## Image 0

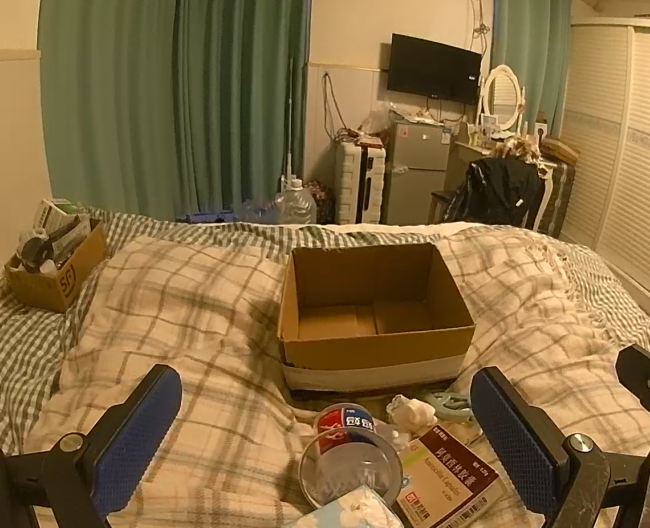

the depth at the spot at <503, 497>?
About 8.1in.
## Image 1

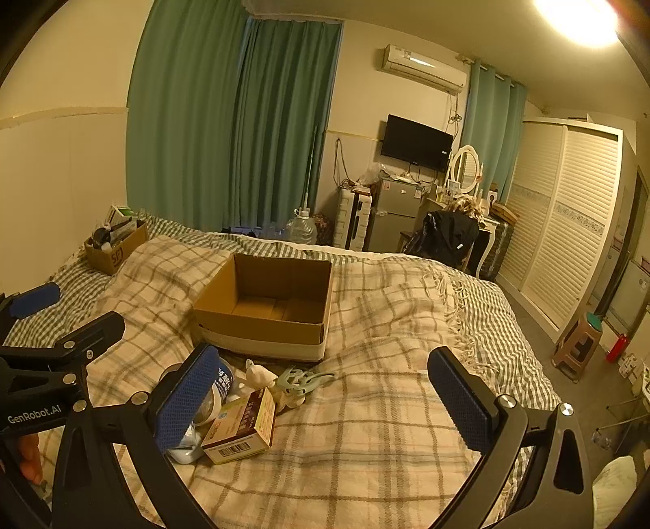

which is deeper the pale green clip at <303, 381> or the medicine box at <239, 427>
The pale green clip.
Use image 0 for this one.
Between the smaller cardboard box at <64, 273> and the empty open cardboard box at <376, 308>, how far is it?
About 22.1in.
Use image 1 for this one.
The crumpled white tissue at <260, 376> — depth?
About 12.6in.
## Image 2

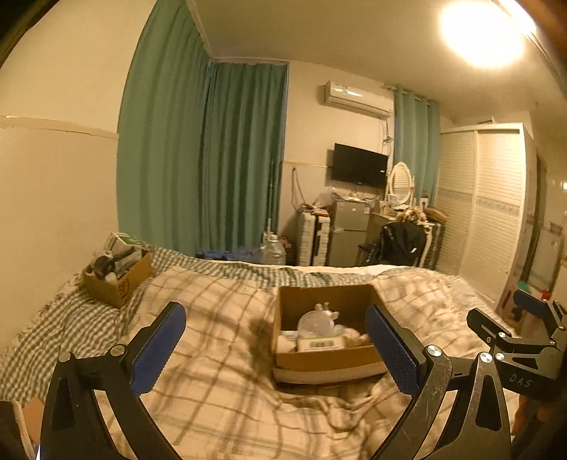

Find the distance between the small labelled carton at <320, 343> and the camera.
About 12.1in.
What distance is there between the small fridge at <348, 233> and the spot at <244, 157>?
About 56.0in.
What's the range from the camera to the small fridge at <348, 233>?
About 86.1in.
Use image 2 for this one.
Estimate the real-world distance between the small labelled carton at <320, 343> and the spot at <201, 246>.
About 92.8in.
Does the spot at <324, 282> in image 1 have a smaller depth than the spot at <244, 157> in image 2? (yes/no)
Yes.
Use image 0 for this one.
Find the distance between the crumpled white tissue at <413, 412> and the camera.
About 12.3in.
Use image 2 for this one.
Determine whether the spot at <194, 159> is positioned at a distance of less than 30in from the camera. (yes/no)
No.
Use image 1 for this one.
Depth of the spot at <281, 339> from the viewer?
About 14.7in.
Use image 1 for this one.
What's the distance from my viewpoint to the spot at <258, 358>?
About 15.9in.
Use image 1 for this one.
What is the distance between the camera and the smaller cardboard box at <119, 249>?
About 22.3in.
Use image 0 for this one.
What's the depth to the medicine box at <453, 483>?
About 8.6in.
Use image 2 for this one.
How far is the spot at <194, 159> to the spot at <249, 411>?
About 88.2in.
